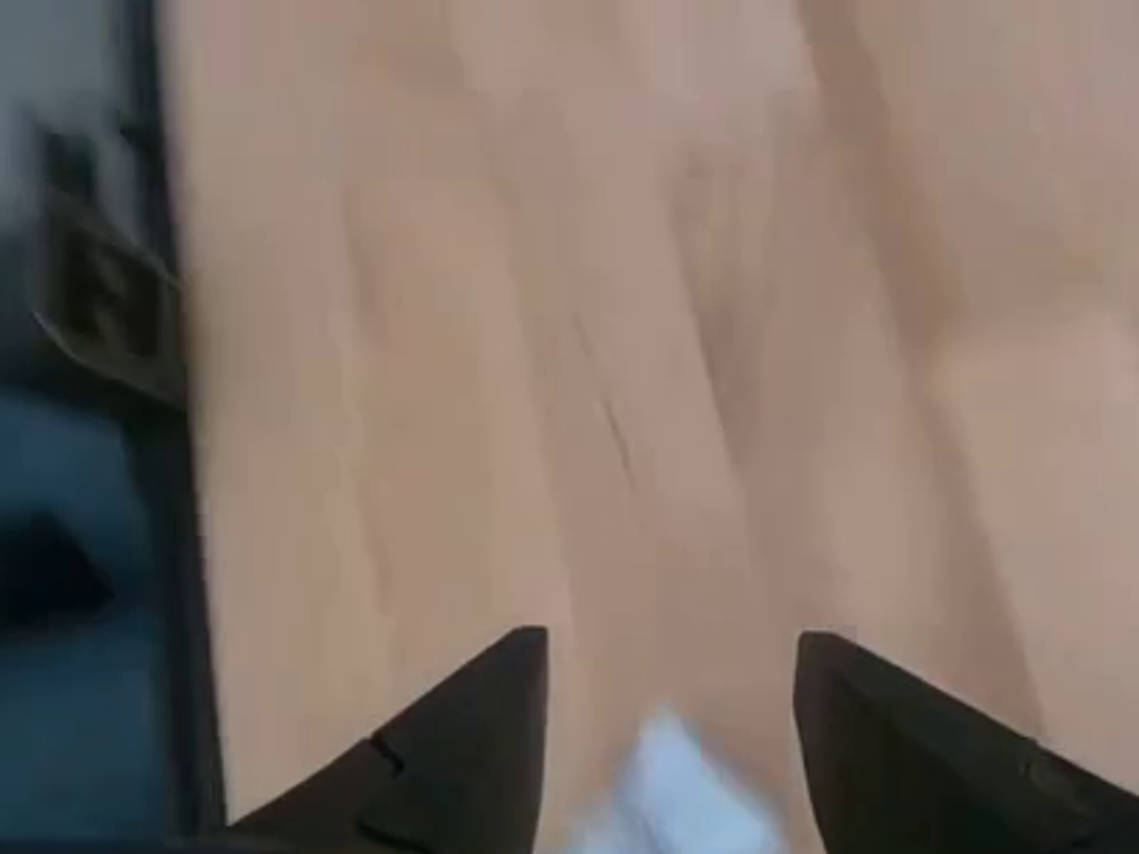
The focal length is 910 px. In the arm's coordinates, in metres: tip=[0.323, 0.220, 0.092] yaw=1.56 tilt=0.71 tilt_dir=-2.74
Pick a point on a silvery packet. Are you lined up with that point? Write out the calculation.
Silvery packet: pixel (640, 838)
Going straight down, the gripper lands at: (799, 710)
Offset right in the image ≈ -0.033 m
Offset up in the image ≈ -0.027 m
Image right, in the arm's axes = (cos(yaw), sin(yaw)) = (cos(1.56), sin(1.56)) = (0.011, 1.000)
Image up, in the arm's axes = (-sin(yaw), cos(yaw)) = (-1.000, 0.011)
Move = offset right × image right + offset up × image up = -0.033 × (0.011, 1.000) + (-0.027) × (-1.000, 0.011) = (0.027, -0.033) m
Goal = tip + move = (0.323, 0.220) + (0.027, -0.033) = (0.350, 0.187) m
Distance to move = √(0.027² + (-0.033)²) = 0.043 m
Lined up (within 0.02 m)? 0.043 ≥ 0.02, so no
